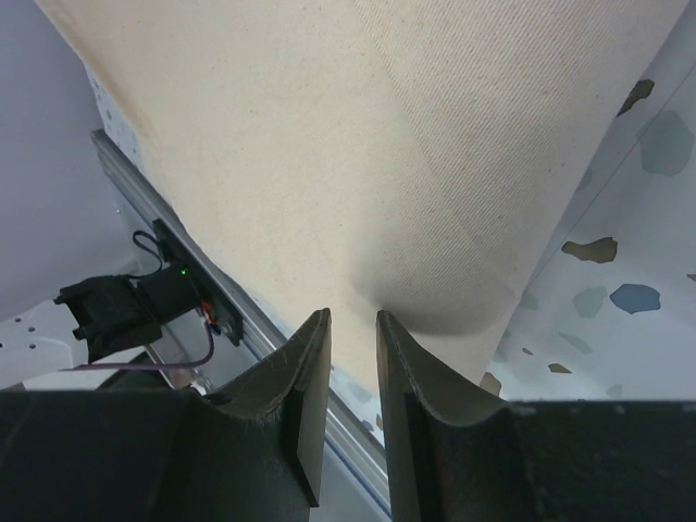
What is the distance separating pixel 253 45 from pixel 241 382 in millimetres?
113

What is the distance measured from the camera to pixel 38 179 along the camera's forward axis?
2.042 feet

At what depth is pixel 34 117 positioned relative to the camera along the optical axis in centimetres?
56.8

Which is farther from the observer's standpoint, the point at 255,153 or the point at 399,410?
the point at 255,153

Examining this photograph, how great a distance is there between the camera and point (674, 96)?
115 millimetres

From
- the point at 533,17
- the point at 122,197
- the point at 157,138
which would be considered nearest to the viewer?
the point at 533,17

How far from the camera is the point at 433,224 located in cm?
12.2

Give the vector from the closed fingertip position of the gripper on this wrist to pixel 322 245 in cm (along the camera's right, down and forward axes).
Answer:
(-1.2, -2.6, 1.3)

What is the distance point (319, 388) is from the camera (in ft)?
0.402

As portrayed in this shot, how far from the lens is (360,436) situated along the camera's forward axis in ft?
1.327

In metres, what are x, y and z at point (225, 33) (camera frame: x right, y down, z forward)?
(-0.046, -0.082, 0.149)

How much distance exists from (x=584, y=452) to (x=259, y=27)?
14.7 centimetres

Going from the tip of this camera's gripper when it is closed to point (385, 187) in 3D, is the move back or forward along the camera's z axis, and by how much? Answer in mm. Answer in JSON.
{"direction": "back", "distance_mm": 22}

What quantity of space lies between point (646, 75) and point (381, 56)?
7.4 cm

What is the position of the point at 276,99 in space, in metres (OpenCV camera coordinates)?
(-0.027, -0.057, 0.145)

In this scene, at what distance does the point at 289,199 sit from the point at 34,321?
0.396 metres

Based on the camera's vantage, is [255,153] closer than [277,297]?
Yes

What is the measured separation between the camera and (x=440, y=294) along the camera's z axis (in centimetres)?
13.4

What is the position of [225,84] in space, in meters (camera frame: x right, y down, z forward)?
(-0.050, -0.069, 0.161)

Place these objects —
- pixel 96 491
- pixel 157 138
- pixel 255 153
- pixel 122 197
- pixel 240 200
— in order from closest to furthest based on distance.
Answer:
pixel 96 491, pixel 255 153, pixel 240 200, pixel 157 138, pixel 122 197

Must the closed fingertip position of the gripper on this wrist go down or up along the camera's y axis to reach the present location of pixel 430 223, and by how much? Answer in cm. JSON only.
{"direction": "up", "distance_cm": 3.1}

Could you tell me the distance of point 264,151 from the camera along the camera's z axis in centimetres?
16.3

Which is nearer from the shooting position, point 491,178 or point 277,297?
point 491,178

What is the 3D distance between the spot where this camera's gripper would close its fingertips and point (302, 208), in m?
0.046

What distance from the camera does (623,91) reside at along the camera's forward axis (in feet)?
0.312

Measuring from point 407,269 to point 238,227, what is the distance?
97 mm
